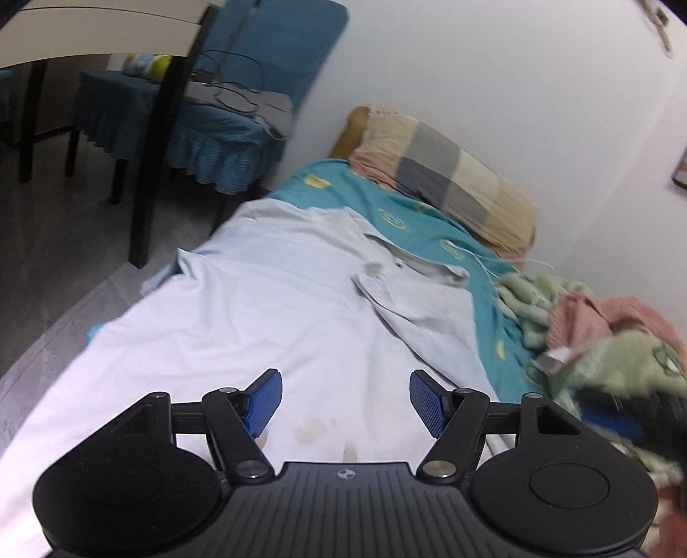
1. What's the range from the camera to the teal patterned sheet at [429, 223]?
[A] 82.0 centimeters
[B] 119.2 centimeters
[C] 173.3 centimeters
A
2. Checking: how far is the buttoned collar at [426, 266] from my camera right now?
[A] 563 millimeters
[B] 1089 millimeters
A
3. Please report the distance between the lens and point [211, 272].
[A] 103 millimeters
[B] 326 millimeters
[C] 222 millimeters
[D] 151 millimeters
B
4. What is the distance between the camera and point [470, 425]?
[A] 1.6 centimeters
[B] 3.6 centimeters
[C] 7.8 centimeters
C
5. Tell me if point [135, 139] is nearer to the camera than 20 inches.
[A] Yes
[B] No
B
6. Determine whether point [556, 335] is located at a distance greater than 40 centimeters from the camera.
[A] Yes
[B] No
A
